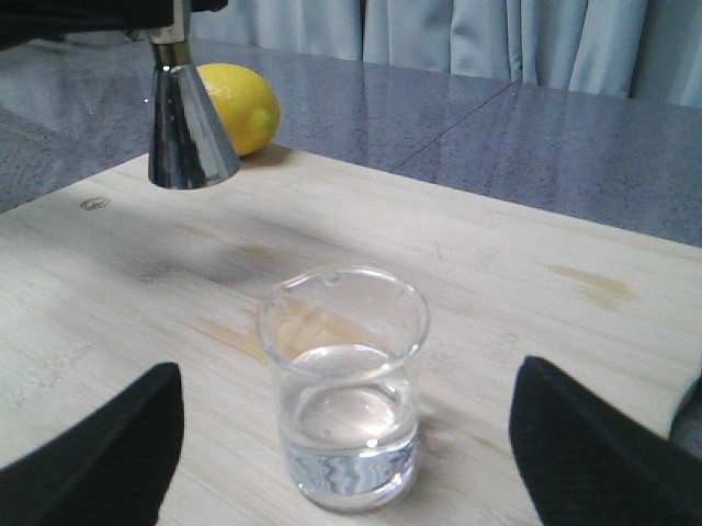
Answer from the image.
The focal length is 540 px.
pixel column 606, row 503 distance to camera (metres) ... 0.08
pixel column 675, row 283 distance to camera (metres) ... 0.26
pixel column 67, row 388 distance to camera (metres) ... 0.21
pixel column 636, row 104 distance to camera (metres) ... 0.54
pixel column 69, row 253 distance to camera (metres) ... 0.29
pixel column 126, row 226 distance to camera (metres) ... 0.31
